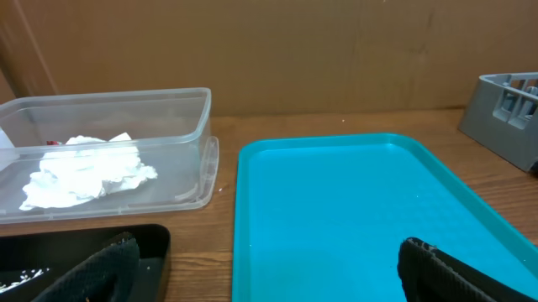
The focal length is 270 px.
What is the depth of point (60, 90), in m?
0.575
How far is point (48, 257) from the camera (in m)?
0.271
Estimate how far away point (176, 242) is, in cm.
30.5
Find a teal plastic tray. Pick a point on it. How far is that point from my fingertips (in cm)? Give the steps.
Where the fingertips would meet: at (267, 248), depth ≈ 9.5 cm
Teal plastic tray: at (342, 194), depth ≈ 36.9 cm
Forward = object depth − fingertip depth = 36.9 − 9.5 = 27.4 cm
Right of the fingertips ≈ 9.9 cm
Down from the fingertips ≈ 2.4 cm
Straight-line distance = √(forward² + right² + down²) = √(27.4² + 9.9² + 2.4²) = 29.2 cm
